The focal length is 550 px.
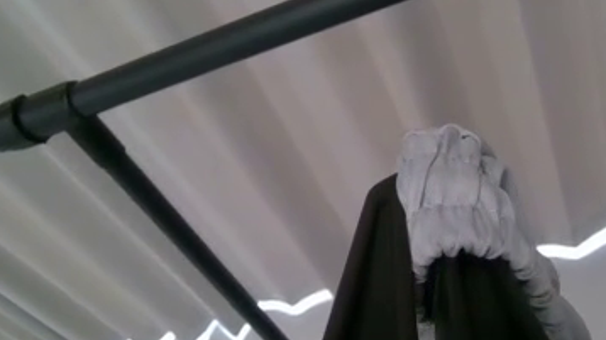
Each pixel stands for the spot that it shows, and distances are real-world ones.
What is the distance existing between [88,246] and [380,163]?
2.658 feet

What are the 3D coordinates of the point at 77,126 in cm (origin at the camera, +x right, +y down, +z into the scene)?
(-14.8, -2.8, 38.3)

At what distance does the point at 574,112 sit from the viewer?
109.1cm

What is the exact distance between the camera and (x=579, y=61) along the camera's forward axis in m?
1.01

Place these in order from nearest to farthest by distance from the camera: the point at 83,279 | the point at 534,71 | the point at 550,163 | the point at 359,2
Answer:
the point at 359,2
the point at 534,71
the point at 550,163
the point at 83,279

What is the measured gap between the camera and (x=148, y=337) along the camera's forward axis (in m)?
1.76

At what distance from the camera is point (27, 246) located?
1.51 metres

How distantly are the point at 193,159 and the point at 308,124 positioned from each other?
0.28 metres

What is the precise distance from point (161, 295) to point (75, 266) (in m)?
0.24

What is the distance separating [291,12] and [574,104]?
944 millimetres

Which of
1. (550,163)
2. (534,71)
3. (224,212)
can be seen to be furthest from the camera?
(224,212)

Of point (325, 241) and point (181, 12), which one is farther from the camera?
point (325, 241)

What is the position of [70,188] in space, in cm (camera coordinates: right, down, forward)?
(-54.6, 4.8, 136.7)

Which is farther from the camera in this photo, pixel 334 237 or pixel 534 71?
pixel 334 237

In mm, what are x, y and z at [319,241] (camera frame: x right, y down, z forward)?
(44, 186, 1413)

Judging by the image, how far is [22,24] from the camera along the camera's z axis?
1.09 metres

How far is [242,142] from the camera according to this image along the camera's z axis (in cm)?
122.3

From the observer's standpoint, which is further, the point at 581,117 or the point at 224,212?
the point at 224,212

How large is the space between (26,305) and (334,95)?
1148mm

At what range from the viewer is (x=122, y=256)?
151.9 centimetres

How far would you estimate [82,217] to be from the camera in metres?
1.43

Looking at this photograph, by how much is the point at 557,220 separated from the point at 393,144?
0.49 m

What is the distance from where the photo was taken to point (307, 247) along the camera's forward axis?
141.2 cm
